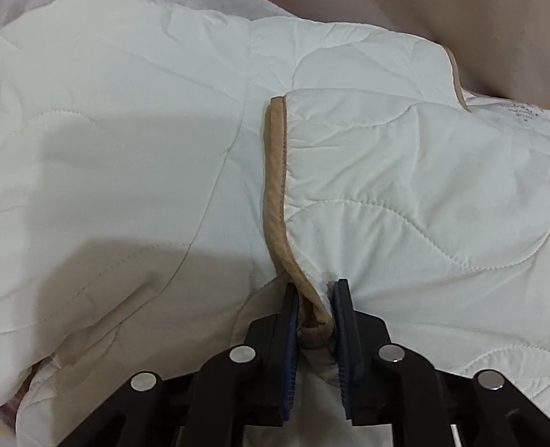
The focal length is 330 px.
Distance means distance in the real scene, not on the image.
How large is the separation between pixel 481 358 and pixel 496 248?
0.152 ft

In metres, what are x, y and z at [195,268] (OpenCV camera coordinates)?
(-0.029, 0.017, 0.117)

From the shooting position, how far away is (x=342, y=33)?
17.7cm

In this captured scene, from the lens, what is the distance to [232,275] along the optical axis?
0.118 m

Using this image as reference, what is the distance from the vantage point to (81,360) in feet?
0.322

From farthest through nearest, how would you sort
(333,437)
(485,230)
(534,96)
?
(534,96), (485,230), (333,437)

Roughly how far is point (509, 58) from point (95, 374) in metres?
0.288

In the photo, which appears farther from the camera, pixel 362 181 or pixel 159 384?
pixel 362 181

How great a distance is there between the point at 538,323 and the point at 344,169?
11.1cm

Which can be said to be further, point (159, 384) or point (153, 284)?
point (153, 284)

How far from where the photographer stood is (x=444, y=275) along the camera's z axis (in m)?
0.109

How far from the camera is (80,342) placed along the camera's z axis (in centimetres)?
9.9

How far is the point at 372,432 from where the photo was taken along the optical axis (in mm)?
95

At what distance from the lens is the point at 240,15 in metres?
0.181

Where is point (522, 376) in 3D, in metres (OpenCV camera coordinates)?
(0.102, 0.068, 0.097)

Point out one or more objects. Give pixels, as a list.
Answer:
- cream quilted jacket (115, 160)

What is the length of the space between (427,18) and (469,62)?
4.6 centimetres

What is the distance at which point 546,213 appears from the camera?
0.120 m
